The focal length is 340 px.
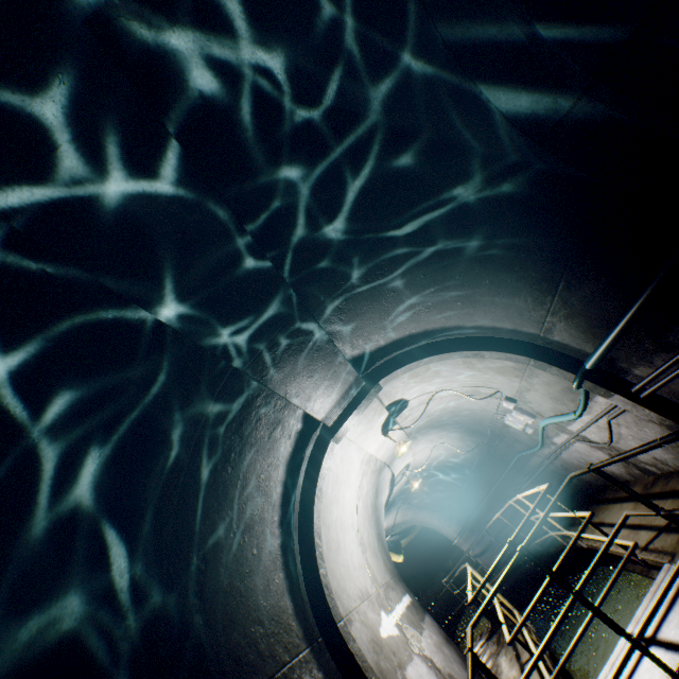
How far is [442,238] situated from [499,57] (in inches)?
50.6

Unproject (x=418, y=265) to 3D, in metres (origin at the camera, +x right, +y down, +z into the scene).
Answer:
(0.80, -0.74, 3.42)

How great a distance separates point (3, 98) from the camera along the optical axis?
128 centimetres

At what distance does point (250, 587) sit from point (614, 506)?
6.48 meters

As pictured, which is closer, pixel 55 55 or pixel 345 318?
pixel 55 55

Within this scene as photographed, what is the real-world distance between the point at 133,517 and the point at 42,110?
2290mm

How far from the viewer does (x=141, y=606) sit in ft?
7.09

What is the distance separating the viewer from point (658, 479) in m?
5.18

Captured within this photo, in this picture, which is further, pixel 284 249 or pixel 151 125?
pixel 284 249

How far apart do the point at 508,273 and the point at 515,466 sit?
8255mm

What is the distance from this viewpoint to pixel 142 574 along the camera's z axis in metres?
2.23

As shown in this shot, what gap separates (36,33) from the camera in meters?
1.26

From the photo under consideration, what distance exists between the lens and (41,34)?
1.27m

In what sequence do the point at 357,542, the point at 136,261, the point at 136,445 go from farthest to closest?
the point at 357,542
the point at 136,445
the point at 136,261

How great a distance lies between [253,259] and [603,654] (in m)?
8.45

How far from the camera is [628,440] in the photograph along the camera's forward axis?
5.09 meters

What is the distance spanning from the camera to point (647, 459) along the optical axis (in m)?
5.17

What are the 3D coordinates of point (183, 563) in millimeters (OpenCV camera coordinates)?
(-1179, 1691, 2559)

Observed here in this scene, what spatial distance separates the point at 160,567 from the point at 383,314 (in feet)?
10.1

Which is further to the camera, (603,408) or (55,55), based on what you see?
(603,408)

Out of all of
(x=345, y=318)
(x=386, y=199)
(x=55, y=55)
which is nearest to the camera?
(x=55, y=55)

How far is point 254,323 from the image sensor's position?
2770 millimetres

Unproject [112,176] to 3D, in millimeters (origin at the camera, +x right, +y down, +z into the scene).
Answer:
(-1088, -782, 1631)
